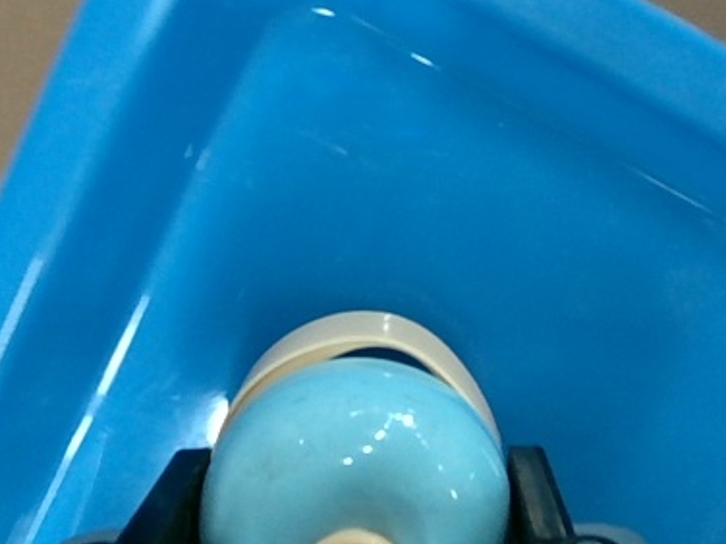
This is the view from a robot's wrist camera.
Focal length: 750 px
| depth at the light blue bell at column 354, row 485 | 128 millimeters |
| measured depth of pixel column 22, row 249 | 135 millimeters |
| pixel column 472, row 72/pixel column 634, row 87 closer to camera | pixel column 634, row 87 |
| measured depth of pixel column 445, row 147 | 156 millimeters |
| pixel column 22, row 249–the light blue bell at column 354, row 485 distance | 71 millimeters |
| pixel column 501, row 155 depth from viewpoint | 155 millimeters |
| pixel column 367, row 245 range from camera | 162 millimeters |
